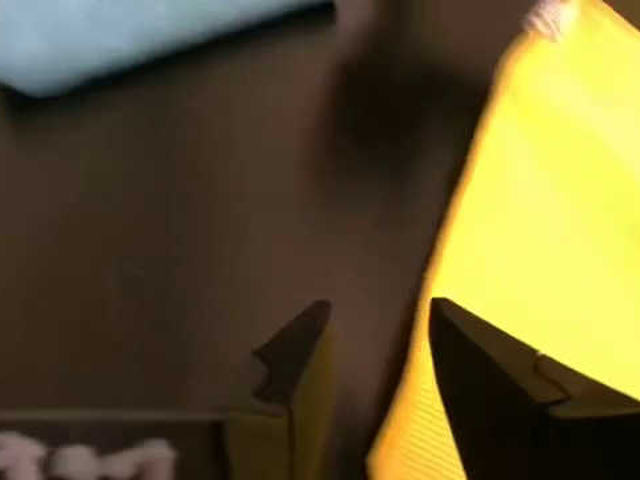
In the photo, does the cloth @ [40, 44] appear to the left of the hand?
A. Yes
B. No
A
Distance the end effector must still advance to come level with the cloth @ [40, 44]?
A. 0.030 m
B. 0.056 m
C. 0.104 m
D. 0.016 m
C
